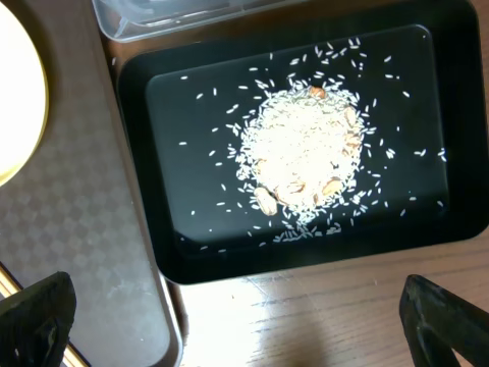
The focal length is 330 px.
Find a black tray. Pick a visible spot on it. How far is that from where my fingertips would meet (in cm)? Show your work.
Where the fingertips would meet: at (232, 303), depth ≈ 9.5 cm
Black tray: at (423, 31), depth ≈ 27.4 cm
Forward = object depth − fingertip depth = 27.4 − 9.5 = 17.9 cm
Right of the fingertips ≈ 15.9 cm
Down from the fingertips ≈ -16.1 cm
Distance = √(forward² + right² + down²) = √(17.9² + 15.9² + (-16.1)²) = 28.9 cm
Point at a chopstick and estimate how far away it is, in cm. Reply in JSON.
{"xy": [6, 285], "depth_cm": 31.6}
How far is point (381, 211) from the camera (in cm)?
29.6
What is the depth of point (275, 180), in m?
0.294
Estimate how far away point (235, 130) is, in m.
0.291
